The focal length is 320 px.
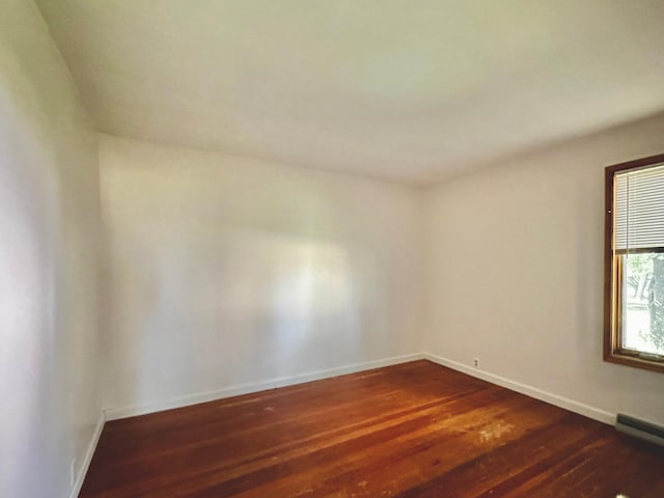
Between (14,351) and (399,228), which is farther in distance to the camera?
(399,228)

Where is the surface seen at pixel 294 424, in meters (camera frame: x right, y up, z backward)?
(-0.32, -1.49, -2.70)

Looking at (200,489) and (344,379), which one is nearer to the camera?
(200,489)

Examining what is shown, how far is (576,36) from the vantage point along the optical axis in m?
1.60

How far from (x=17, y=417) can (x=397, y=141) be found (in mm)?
3019

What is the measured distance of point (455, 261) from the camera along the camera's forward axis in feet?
13.8

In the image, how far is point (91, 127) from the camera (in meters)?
2.52

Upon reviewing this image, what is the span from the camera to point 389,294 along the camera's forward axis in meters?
4.35

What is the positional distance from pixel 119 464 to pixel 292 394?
155 centimetres

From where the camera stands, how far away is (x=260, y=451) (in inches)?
90.7

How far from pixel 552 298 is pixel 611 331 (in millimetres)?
519

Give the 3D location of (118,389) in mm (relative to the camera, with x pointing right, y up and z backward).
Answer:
(-1878, -1238, -2793)

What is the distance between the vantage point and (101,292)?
2723mm

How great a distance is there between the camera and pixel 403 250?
4.48m

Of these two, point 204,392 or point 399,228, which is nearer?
point 204,392

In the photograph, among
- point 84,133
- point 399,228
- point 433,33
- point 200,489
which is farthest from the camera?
point 399,228

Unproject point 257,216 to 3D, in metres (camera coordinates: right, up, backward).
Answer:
(-0.81, 0.36, -3.45)

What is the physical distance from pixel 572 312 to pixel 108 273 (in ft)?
13.8

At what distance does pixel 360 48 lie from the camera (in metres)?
1.69

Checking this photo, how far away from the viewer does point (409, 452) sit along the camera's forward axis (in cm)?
229

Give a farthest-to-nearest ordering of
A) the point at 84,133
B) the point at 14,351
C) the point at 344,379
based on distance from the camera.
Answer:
the point at 344,379 → the point at 84,133 → the point at 14,351

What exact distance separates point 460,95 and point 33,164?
2.40 m

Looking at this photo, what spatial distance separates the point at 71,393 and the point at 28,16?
1886 millimetres
